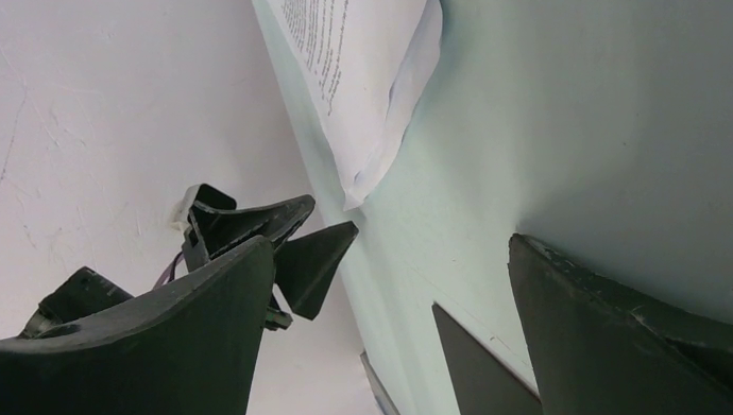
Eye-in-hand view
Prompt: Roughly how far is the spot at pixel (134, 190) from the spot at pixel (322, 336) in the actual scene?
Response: 32.1cm

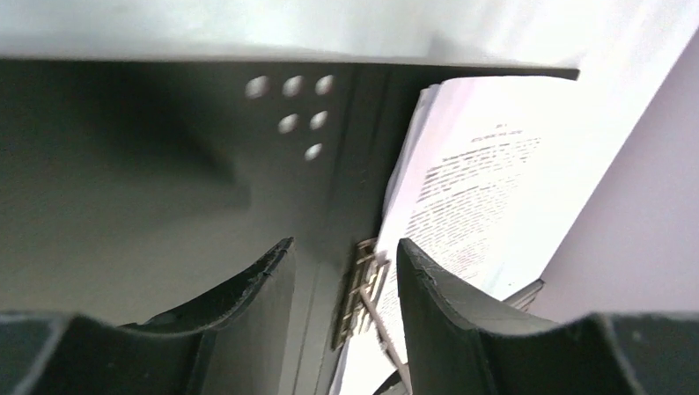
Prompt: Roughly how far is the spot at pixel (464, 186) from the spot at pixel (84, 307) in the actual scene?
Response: 23.4cm

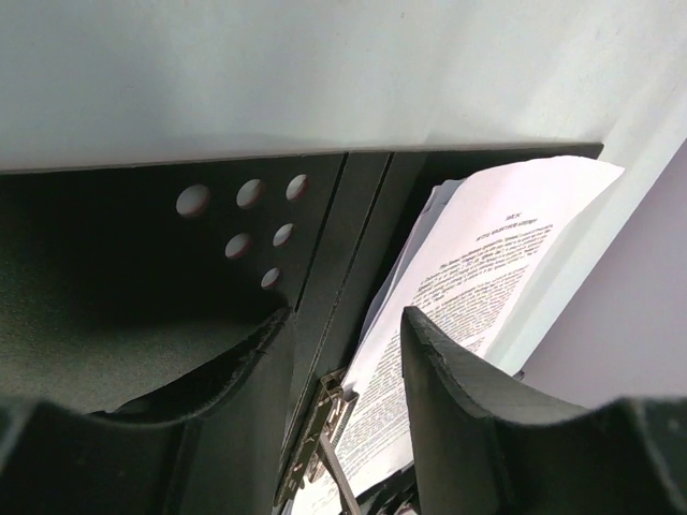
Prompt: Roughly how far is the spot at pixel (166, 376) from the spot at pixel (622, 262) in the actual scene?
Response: 69.9cm

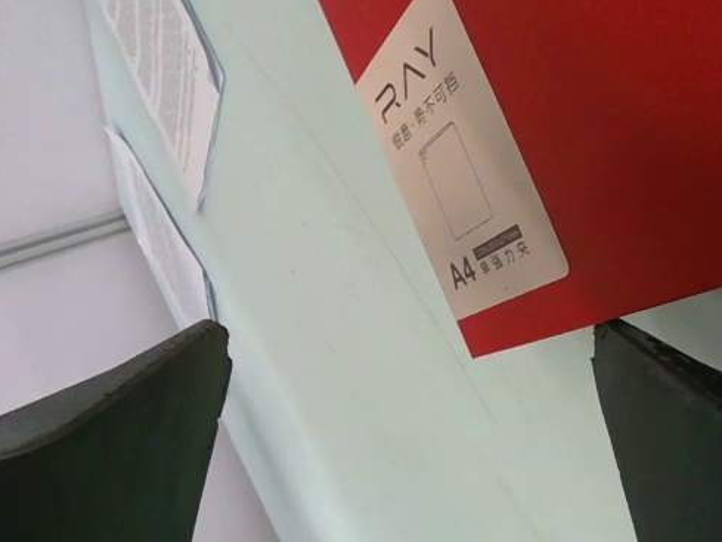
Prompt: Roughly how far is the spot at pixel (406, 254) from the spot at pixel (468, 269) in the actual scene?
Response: 9.5cm

